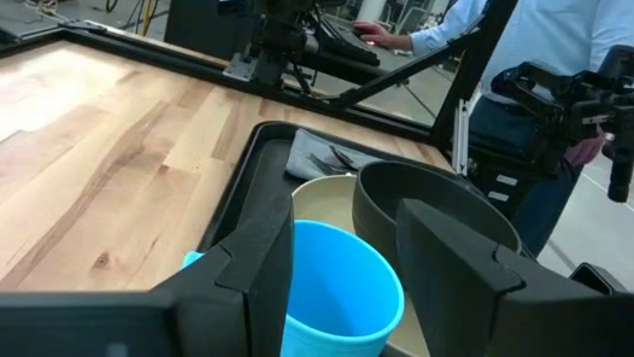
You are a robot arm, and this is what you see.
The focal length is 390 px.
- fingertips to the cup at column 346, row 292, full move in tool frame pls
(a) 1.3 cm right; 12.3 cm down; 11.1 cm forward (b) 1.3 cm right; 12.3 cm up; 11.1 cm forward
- (a)
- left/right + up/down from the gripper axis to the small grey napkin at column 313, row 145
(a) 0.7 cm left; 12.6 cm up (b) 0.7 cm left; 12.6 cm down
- (b)
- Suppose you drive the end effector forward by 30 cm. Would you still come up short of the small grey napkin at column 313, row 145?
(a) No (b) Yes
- (b)
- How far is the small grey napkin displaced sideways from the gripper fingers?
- 0.7 cm left.
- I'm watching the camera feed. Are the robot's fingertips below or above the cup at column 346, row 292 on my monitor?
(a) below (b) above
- (b)
